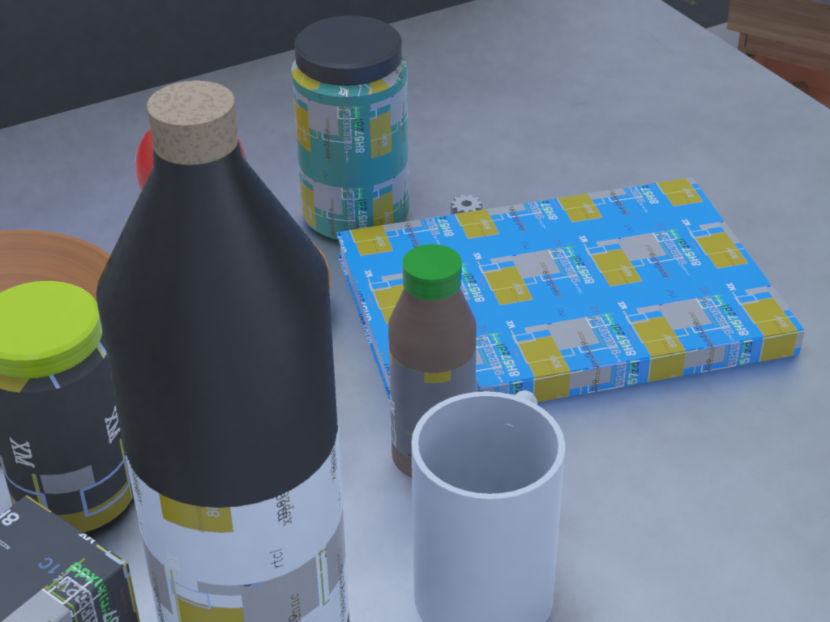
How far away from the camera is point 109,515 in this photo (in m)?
0.750

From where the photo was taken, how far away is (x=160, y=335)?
0.508 m

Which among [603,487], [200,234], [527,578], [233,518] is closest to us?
[200,234]

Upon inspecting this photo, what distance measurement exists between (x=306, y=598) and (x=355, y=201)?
0.375 meters

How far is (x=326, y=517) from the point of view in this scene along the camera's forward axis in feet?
1.945

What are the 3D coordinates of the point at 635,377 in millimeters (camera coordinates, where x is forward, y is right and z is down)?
(838, 129, 39)

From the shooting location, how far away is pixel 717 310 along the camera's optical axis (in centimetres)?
86.4

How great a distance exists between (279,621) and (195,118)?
232 millimetres

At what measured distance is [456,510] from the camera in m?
0.635

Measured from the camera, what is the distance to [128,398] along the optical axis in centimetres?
53.9

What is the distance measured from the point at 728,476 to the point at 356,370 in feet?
0.742

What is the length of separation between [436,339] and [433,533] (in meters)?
0.109

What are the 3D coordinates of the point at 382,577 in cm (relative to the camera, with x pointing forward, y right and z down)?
(72.9, -1.7, 13.6)

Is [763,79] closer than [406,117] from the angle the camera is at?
No

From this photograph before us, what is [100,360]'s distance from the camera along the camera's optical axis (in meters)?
0.699

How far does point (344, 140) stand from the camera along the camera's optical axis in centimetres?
89.9

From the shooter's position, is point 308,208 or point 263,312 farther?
point 308,208
